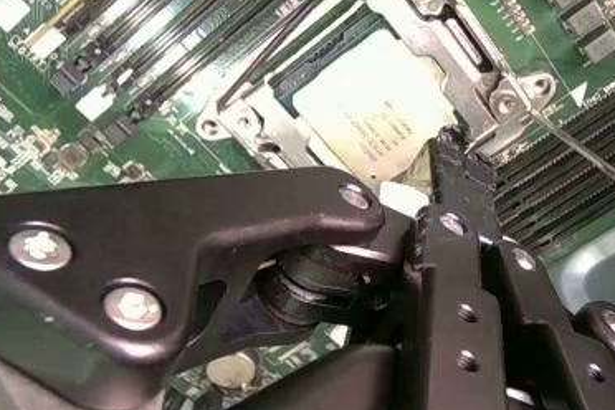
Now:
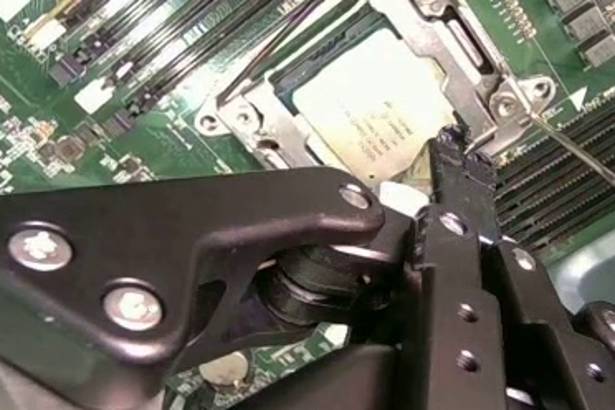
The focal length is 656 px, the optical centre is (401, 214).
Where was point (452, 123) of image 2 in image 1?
[452, 122]
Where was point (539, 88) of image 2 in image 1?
[539, 85]
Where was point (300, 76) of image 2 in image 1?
[299, 79]
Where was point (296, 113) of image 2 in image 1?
[297, 115]
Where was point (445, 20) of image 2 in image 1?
[443, 19]
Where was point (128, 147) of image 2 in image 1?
[130, 154]
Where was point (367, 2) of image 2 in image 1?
[365, 3]
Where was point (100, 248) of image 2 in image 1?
on the gripper
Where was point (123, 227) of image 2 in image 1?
on the gripper
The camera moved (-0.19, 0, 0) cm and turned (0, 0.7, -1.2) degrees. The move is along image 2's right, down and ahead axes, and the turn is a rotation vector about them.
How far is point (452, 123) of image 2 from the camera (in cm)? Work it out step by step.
Same point in image 1: (452, 122)
Lens distortion: small
Corrected for the turn = (452, 122) rotated by (0, -0.7, 1.2) degrees = (446, 123)
Parallax in x = 446 - 452 = -6 px, too small to triangulate
Estimated depth ≈ 21.1 cm
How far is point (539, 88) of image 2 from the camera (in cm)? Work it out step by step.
Same point in image 1: (539, 85)
Lens distortion: small
Corrected for the turn = (539, 85) rotated by (0, -0.7, 1.2) degrees = (533, 88)
Parallax in x = 533 - 539 = -6 px, too small to triangulate
Estimated depth ≈ 21.4 cm
